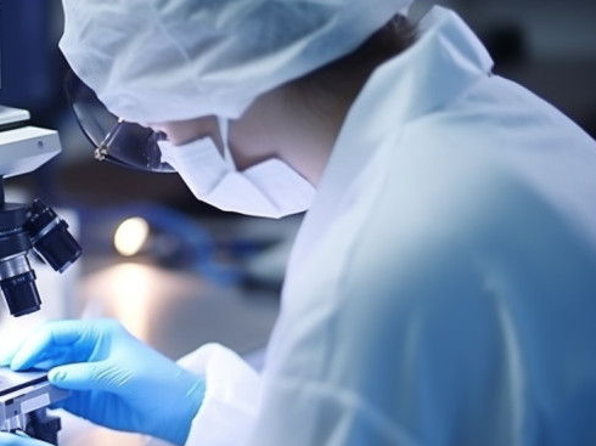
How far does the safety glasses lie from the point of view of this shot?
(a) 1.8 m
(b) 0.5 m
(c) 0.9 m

a

